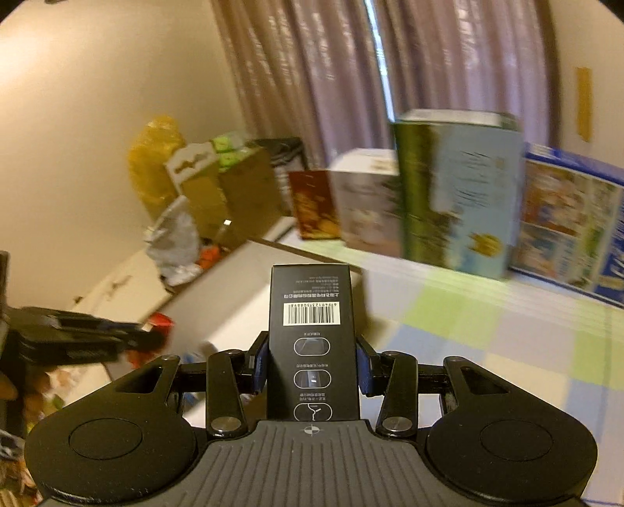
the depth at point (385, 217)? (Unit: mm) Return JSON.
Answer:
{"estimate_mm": 523}
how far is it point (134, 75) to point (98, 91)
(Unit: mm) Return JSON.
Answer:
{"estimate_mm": 239}
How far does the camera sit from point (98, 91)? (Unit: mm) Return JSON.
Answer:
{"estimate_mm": 1039}
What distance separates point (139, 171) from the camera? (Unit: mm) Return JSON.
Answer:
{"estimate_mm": 1314}
